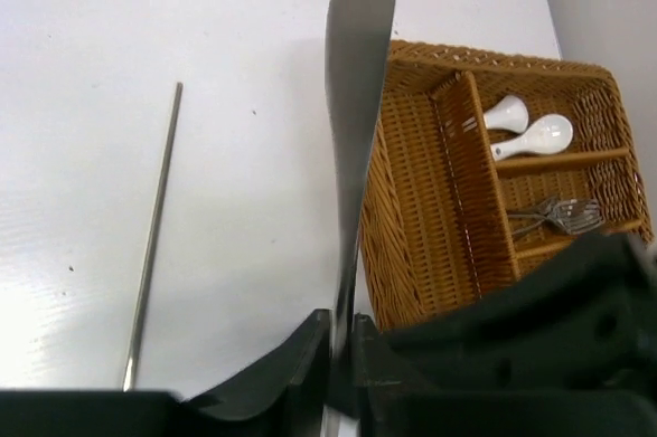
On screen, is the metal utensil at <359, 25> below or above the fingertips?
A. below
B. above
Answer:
B. above
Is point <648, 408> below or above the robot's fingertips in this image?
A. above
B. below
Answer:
B. below
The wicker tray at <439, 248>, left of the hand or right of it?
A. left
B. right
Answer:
B. right
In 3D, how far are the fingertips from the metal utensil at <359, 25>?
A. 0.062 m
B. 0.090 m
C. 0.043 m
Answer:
B. 0.090 m
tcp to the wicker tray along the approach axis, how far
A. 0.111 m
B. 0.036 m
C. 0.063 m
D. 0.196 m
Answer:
D. 0.196 m
